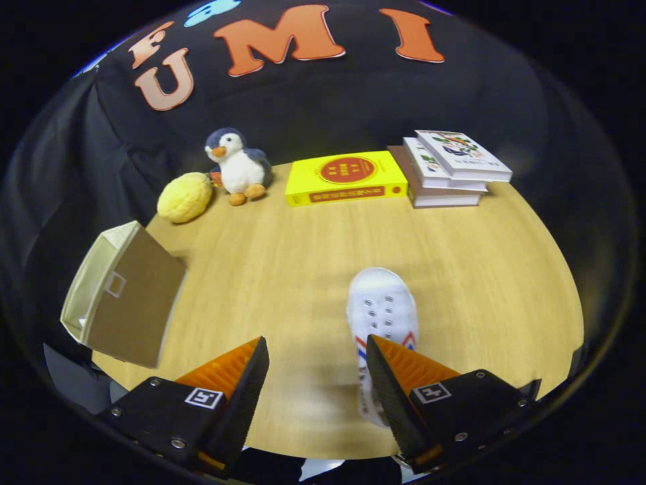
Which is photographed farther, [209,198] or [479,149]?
[209,198]

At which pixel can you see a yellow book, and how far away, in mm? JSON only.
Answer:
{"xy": [346, 178], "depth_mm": 466}

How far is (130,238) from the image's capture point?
0.27m

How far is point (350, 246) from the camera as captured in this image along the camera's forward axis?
37.4 centimetres

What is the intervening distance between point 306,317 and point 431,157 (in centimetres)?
46.1

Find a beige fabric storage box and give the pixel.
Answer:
(120,296)

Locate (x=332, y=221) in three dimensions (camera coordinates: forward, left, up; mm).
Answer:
(426, -19, 46)

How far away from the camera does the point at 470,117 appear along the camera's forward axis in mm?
471

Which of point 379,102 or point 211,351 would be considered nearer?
point 211,351

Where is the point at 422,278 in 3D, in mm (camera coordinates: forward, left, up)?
(305, -150, -60)

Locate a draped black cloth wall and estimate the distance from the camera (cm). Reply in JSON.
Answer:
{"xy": [346, 101], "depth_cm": 53.0}

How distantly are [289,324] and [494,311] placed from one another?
310 millimetres

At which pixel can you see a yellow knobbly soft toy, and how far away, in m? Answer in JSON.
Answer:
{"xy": [185, 197], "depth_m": 0.490}

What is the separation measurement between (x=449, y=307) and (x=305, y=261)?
245 millimetres

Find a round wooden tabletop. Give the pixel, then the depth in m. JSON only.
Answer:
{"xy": [305, 242], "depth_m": 0.401}

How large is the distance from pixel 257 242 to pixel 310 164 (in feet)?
0.93

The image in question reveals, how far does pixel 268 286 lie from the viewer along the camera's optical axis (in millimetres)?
348

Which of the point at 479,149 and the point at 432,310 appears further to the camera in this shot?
the point at 479,149

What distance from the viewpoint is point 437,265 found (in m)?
0.32

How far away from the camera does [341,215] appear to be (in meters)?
0.43

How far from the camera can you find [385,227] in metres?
0.39

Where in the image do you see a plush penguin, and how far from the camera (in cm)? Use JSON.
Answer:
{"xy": [237, 166], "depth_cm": 49.1}

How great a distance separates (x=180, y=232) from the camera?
1.697ft
